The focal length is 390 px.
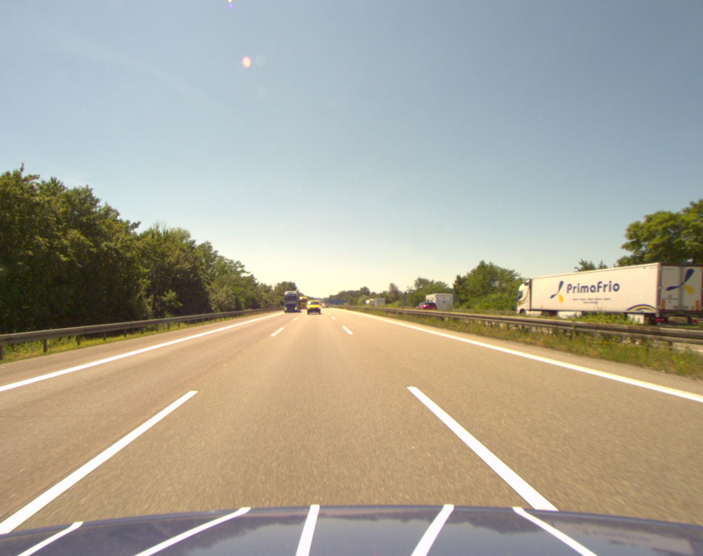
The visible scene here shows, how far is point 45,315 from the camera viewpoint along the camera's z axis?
60.2 feet

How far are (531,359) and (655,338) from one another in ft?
8.63

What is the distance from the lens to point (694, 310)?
74.0 feet

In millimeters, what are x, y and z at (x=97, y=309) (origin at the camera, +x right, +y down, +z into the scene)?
(-15353, 1888, 22249)

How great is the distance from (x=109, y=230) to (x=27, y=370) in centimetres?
1857

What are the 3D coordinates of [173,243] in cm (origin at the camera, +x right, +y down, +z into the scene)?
(-1903, -353, 4047)

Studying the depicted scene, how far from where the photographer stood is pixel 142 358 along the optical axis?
11661 millimetres

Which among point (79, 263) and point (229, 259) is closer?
point (79, 263)

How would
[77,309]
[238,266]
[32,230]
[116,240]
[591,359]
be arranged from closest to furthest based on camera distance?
[591,359]
[32,230]
[77,309]
[116,240]
[238,266]

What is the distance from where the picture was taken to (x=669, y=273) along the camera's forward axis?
957 inches

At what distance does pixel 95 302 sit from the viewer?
22.4 m

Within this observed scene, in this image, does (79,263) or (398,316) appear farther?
(398,316)

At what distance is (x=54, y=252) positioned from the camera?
63.2ft

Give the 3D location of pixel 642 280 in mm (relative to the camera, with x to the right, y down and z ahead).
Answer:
(17556, 321, 26095)

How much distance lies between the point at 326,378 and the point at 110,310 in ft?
71.8

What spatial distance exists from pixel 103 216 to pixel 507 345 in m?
23.8

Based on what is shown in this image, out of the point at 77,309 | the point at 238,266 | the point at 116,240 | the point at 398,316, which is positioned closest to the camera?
the point at 77,309

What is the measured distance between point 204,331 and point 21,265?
971cm

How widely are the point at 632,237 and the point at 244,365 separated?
43.9 m

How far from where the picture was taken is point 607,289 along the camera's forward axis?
29.0 metres

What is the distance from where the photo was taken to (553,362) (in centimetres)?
1045

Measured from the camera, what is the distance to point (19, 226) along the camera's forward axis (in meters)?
20.5

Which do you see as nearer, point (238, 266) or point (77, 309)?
point (77, 309)
